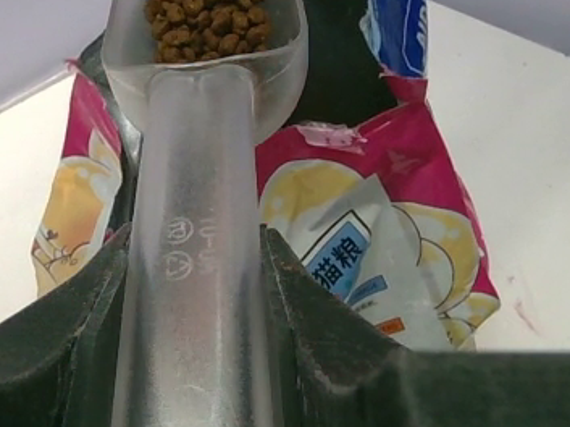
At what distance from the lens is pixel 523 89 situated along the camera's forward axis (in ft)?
2.310

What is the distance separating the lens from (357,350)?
0.274ft

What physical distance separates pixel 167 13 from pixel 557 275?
17.93 inches

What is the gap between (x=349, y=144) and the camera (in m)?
0.248

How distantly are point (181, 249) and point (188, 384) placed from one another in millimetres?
27

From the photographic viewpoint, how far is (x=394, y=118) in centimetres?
24.6

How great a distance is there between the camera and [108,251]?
0.125m

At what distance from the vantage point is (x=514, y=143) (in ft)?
2.122

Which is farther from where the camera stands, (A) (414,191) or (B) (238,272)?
(A) (414,191)

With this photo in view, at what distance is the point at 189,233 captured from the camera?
12.4 centimetres

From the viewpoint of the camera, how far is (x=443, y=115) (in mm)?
677

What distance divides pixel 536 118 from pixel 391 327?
1.459 feet

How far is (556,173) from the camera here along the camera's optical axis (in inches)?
24.36

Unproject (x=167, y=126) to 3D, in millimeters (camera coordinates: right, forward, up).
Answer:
(-27, 143, 20)

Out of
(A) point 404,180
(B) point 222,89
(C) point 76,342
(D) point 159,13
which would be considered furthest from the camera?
(A) point 404,180

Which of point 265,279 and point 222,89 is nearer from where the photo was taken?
point 265,279

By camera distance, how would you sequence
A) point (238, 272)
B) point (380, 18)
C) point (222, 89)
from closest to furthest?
point (238, 272) < point (222, 89) < point (380, 18)

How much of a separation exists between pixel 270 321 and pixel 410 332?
0.207 meters

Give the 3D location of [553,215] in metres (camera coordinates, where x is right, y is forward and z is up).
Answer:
(0.237, 0.584, -0.001)

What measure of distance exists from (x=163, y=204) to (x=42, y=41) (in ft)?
2.201

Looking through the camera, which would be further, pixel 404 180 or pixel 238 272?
pixel 404 180

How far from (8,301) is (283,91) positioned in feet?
1.436

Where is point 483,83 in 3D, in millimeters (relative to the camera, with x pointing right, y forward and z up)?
(219, 712, 145)
